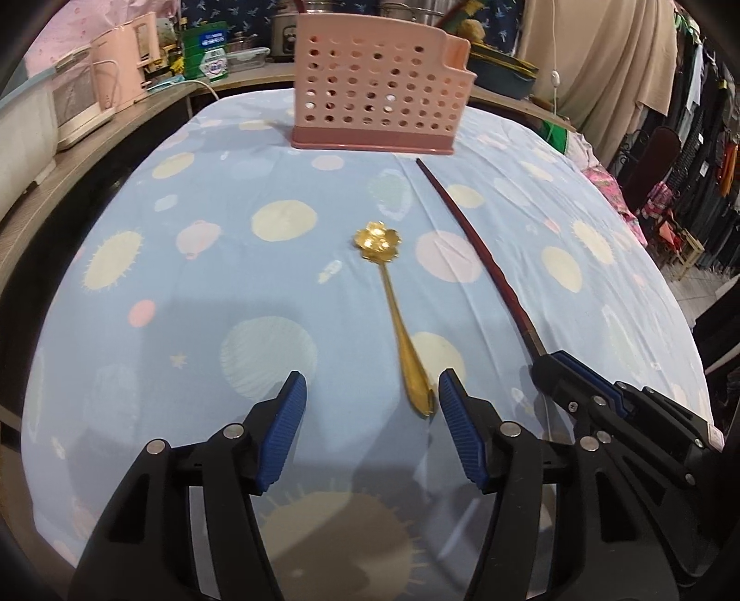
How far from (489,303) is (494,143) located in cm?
31.4

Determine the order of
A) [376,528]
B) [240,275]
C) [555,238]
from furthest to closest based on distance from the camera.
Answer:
[555,238]
[240,275]
[376,528]

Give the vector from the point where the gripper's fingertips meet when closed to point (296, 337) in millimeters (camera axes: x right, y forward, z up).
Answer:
(-36, 7, 16)

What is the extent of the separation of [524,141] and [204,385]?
55.9 centimetres

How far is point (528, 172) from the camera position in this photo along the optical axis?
0.298m

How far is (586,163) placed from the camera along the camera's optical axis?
0.719m

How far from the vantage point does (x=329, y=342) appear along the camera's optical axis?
0.138 m

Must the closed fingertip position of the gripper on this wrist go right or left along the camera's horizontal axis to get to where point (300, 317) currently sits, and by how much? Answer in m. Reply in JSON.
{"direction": "left", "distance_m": 0.036}

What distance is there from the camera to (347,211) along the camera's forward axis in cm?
19.9

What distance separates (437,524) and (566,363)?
10.2 centimetres

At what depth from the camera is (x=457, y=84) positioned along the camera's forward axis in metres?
0.220

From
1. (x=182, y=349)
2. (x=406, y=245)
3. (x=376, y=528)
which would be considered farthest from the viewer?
(x=406, y=245)

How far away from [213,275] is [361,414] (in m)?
0.116

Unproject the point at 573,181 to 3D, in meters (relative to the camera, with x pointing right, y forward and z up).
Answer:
(0.309, 0.325, 0.180)

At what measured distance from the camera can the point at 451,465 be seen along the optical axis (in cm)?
10.7

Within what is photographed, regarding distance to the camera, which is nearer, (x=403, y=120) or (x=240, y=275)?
(x=240, y=275)

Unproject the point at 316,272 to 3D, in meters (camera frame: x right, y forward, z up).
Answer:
(-0.031, 0.162, 0.016)

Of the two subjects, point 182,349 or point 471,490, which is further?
point 182,349

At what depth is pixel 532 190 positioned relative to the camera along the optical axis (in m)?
0.266

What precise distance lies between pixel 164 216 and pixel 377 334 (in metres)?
0.194

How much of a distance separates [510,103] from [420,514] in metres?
0.859

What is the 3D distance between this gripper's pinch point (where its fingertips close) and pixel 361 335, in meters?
0.021

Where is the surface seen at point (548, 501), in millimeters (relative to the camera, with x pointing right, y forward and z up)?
(89, 94, -101)

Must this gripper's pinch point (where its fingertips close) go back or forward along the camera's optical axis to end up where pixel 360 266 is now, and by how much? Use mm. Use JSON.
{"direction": "forward", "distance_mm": 38}

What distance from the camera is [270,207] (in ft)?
0.633

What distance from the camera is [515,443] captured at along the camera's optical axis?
68mm

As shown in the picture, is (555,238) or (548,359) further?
(555,238)
